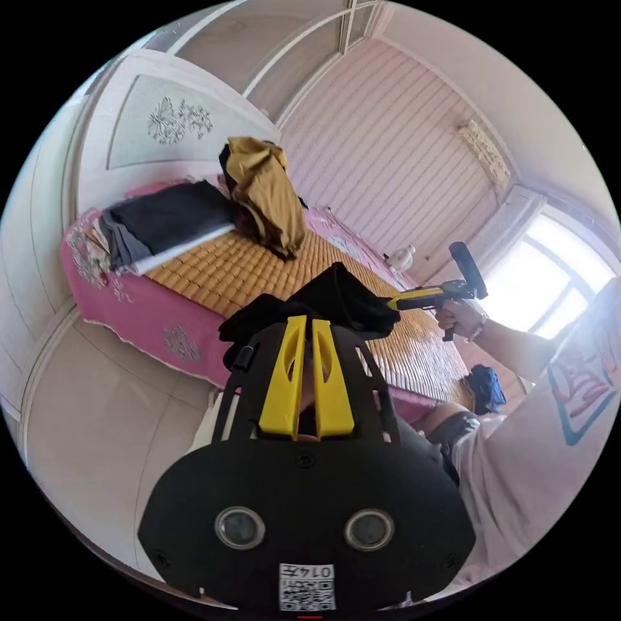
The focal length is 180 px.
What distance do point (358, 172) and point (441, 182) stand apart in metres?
1.042

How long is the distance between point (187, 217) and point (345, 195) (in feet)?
6.464

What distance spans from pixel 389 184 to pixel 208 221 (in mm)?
2113

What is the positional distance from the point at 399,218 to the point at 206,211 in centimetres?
224.6

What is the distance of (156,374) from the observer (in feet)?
1.759

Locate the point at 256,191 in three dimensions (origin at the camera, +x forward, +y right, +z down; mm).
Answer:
(375, -138, -309)

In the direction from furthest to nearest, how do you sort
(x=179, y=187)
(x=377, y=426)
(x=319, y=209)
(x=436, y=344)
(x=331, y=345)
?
(x=319, y=209) → (x=436, y=344) → (x=179, y=187) → (x=331, y=345) → (x=377, y=426)

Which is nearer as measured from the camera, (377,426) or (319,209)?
(377,426)

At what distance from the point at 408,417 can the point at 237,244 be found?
849 millimetres

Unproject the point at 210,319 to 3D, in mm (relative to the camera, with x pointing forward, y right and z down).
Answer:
(311, -191, 6)

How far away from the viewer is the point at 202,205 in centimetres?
37.2

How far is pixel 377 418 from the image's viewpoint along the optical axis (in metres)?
0.062

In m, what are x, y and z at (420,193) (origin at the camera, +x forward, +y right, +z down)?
(1.626, 1.290, -1.465)

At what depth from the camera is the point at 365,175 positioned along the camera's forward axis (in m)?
1.600

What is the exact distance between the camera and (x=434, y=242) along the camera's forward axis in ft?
6.693

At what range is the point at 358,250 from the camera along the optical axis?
4.443 ft

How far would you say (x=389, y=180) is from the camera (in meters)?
1.601

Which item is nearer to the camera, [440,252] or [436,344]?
[436,344]

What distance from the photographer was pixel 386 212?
187.3 centimetres

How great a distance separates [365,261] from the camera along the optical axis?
1.218 meters

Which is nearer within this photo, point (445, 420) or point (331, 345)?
point (331, 345)

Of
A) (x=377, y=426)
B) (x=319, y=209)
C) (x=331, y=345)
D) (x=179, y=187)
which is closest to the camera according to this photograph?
(x=377, y=426)

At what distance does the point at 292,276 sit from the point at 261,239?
0.166 metres
